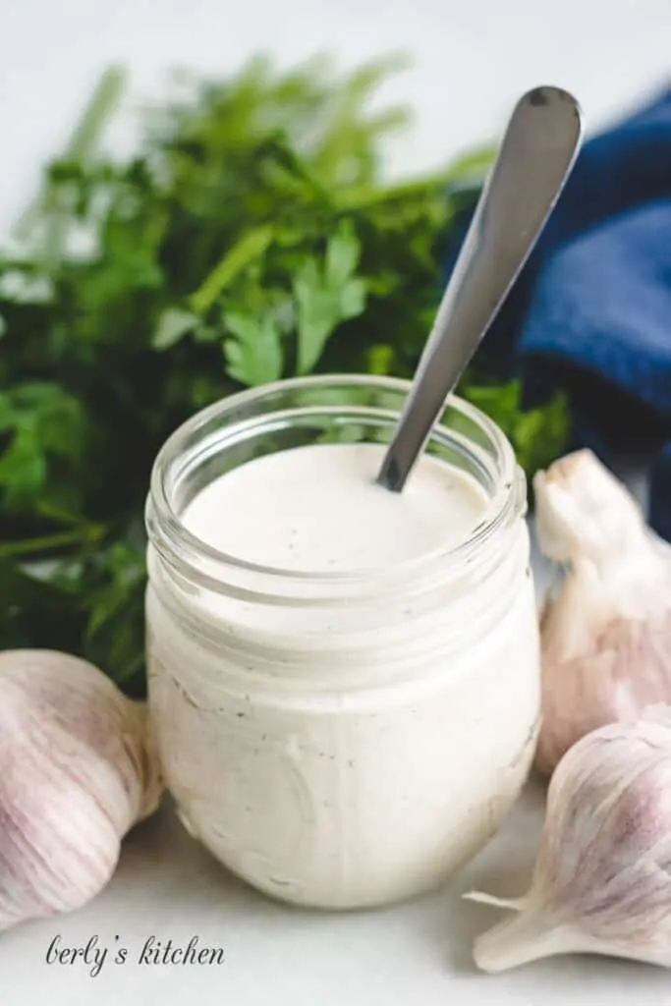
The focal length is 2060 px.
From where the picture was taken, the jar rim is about 422 millimeters away.
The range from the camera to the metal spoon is 440 millimeters.
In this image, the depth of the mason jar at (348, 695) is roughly 422 millimeters.
